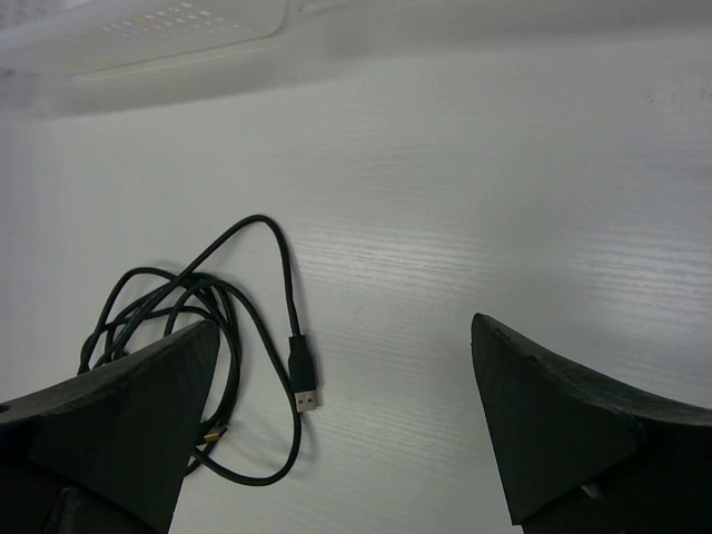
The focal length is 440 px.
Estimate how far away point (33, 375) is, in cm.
42.3
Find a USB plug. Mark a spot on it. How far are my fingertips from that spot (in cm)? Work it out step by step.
Where the fingertips would meet: pixel (342, 327), depth ≈ 14.9 cm
USB plug: pixel (303, 372), depth ≈ 28.1 cm
Ahead = object depth - fingertip depth = 28.1 - 14.9 = 13.2 cm
Right of the fingertips ≈ -3.0 cm
Down from the fingertips ≈ 4.6 cm
Straight-line distance = sqrt(ahead^2 + right^2 + down^2) = sqrt(13.2^2 + (-3.0)^2 + 4.6^2) = 14.3 cm
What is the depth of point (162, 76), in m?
0.36
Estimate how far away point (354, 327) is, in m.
0.27
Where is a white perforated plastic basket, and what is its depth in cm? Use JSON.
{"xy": [90, 36], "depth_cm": 27.3}
